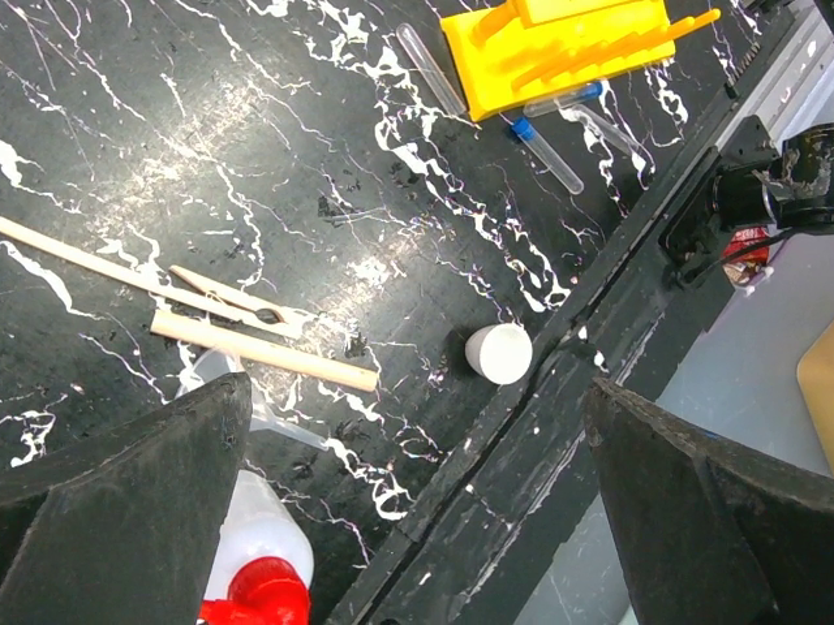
As the camera sees it, are both 'the gripper isn't left of the white cup near (501, 345)' and 'the white cup near (501, 345) isn't right of the gripper' true?
No
Does a band rising from the image's bottom edge touch the white cup near (501, 345) before it touches the bottle near (262, 567)?
No
With fake shallow focus locked on the nearest part of the scene, which of the white cup near (501, 345) or the bottle near (262, 567) would look crisper?
The bottle
Numbering the items starting from the image's right edge, which gets number 1, the white cup near (501, 345) or the bottle near (262, 567)?
The white cup
